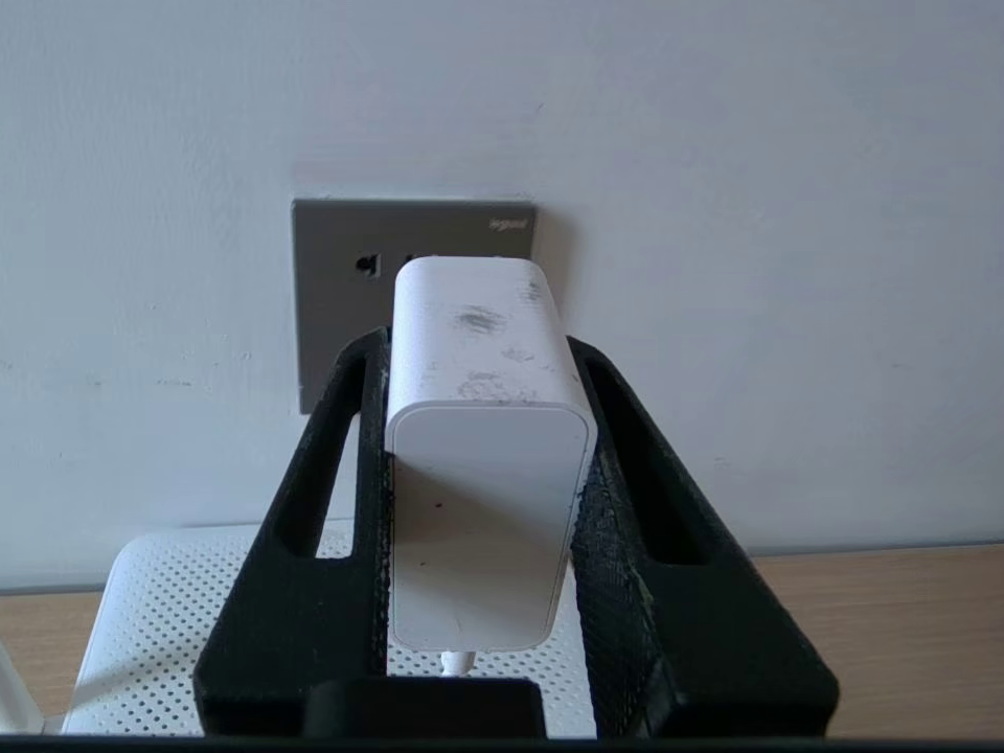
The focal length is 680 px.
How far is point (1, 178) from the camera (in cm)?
22.8
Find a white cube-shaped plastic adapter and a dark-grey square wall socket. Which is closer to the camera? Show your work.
White cube-shaped plastic adapter: pixel (487, 460), depth ≈ 10.2 cm
Dark-grey square wall socket: pixel (344, 292), depth ≈ 25.4 cm
Comparison: 10.2 < 25.4
Closer: white cube-shaped plastic adapter
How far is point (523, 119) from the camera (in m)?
0.234
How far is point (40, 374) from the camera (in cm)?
26.7
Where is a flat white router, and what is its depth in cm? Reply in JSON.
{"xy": [163, 629], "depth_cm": 28.8}
